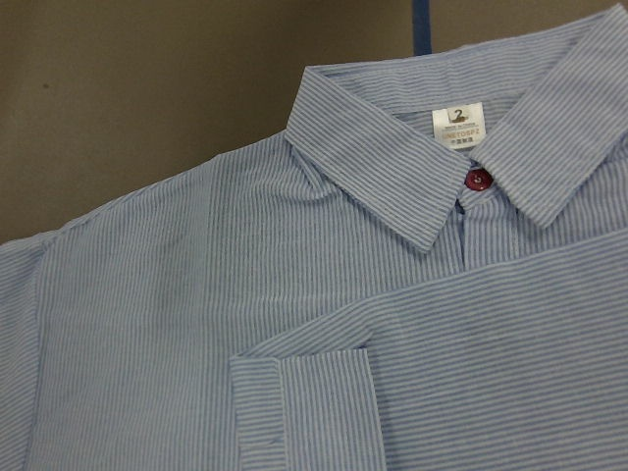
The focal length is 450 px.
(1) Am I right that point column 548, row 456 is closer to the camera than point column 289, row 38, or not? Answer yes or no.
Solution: Yes
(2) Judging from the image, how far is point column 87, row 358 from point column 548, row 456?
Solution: 23.9 cm
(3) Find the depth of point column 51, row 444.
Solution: 25.0 cm
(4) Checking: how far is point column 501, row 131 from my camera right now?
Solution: 23.1 cm
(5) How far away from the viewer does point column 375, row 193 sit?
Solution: 23.9 cm
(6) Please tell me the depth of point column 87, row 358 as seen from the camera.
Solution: 26.0 cm
